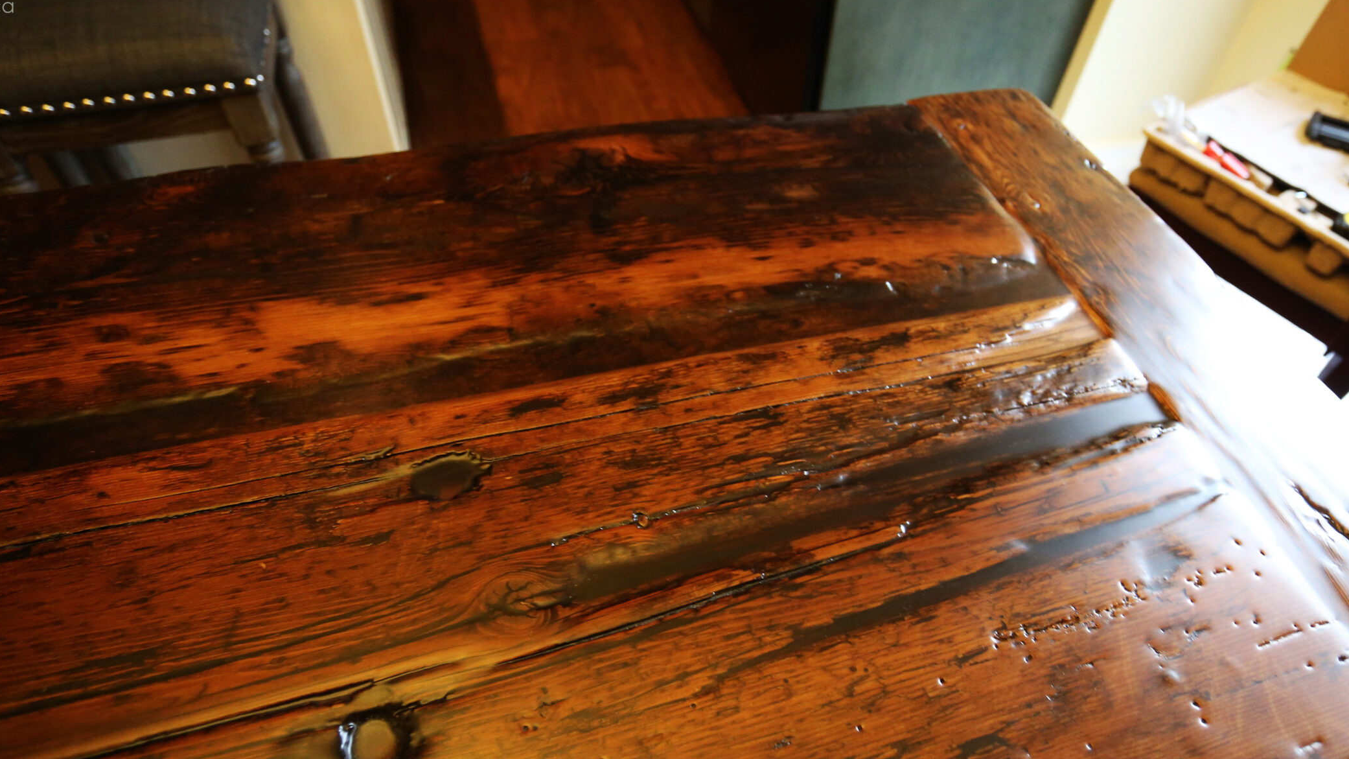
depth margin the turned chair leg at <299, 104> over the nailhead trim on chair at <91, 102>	10.2 in
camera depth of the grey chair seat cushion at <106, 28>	40.5 in
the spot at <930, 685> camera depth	21.7 in
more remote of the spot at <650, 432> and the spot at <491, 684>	the spot at <650, 432>
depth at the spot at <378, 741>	20.7 in
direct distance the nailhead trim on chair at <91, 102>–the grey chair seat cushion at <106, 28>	3.2 in
